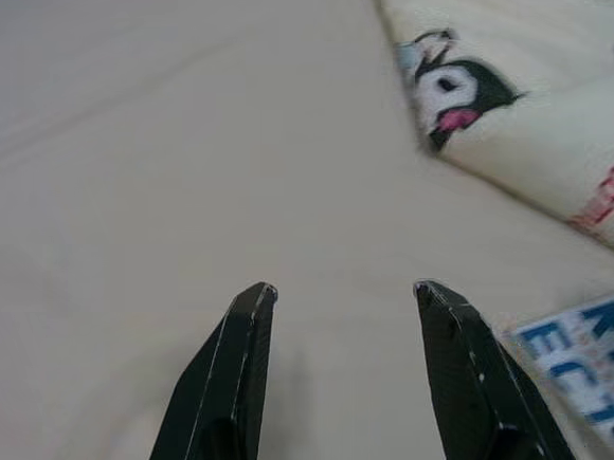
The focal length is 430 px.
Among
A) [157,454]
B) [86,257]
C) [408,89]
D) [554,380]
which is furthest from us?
[408,89]

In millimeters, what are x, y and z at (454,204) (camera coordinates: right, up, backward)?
(153, 26, -449)

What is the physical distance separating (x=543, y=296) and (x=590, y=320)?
4.1cm

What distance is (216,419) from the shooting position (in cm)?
6.8

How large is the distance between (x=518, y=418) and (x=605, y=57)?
0.589m

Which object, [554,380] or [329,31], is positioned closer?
[554,380]

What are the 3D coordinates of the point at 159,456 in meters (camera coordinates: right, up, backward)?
(-0.021, -0.033, -0.063)

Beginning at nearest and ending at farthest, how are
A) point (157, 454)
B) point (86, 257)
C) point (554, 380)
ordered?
point (157, 454)
point (554, 380)
point (86, 257)

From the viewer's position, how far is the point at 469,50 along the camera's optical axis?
1.612 feet

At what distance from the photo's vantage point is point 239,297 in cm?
10.2

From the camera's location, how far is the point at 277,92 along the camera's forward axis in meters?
0.539

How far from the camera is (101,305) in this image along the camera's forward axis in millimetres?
398

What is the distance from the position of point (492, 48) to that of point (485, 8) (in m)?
0.085

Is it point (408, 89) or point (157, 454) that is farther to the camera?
point (408, 89)

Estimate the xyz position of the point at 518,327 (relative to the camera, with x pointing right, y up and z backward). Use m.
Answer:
(0.190, -0.088, -0.388)

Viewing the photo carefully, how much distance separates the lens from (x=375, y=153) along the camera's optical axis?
1.589 ft

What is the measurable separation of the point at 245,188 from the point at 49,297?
0.687ft

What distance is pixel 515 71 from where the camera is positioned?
47.6 cm

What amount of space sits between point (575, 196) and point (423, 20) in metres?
0.283

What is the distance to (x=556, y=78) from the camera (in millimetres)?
479

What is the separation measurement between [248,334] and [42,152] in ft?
1.665

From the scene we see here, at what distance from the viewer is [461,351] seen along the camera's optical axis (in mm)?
83

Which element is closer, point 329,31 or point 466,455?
point 466,455
